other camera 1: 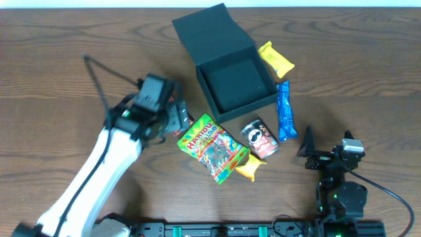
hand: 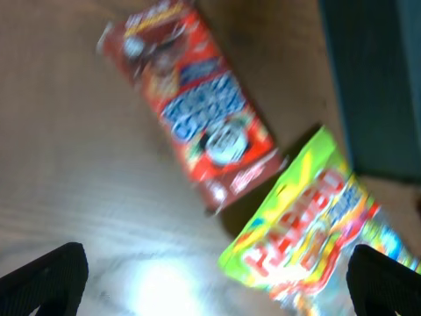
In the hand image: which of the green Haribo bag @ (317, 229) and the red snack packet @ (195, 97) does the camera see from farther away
green Haribo bag

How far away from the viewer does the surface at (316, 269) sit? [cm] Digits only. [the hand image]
22.8

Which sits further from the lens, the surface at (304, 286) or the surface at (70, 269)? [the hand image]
surface at (304, 286)

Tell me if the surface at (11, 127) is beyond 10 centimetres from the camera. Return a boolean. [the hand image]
True

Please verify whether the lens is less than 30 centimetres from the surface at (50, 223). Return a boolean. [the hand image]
True

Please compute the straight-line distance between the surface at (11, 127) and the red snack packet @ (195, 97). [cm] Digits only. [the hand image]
14.8

